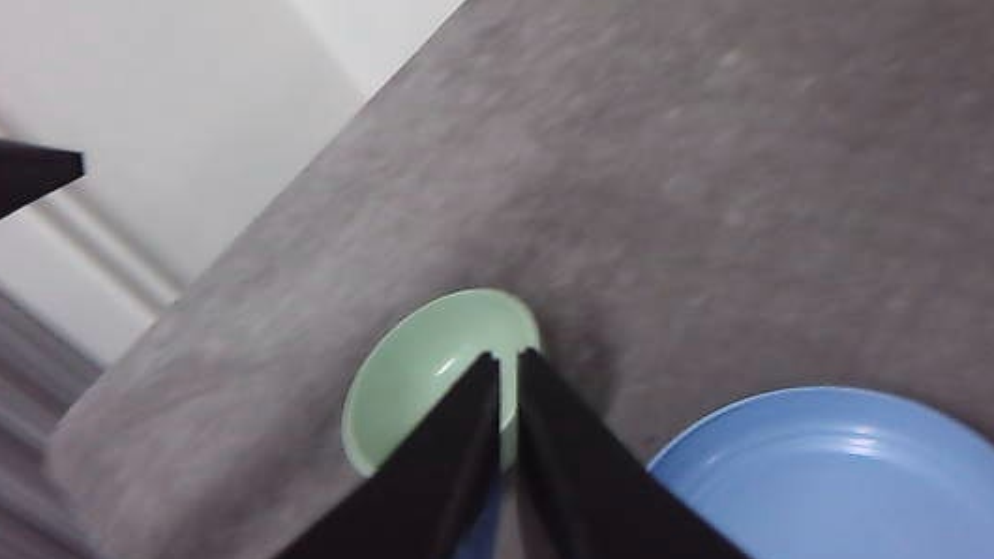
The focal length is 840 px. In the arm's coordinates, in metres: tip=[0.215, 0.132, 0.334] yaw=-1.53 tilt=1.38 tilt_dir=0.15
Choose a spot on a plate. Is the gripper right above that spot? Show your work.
Plate: pixel (874, 505)
Spot straight below the gripper: below the image
Gap right in the image ≈ 0.028 m
Gap up in the image ≈ 0.155 m
Image right, in the arm's axes = (cos(yaw), sin(yaw)) = (cos(-1.53), sin(-1.53)) = (0.041, -0.999)
Image up, in the arm's axes = (-sin(yaw), cos(yaw)) = (0.999, 0.041)
Move = gap right × image right + gap up × image up = 0.028 × (0.041, -0.999) + 0.155 × (0.999, 0.041) = (0.156, -0.022) m
Target = tip + move = (0.215, 0.132) + (0.156, -0.022) = (0.371, 0.110) m
Length of the move = √(0.156² + (-0.022)²) = 0.158 m
Lined up (within 0.02 m)? 0.158 ≥ 0.02, so no
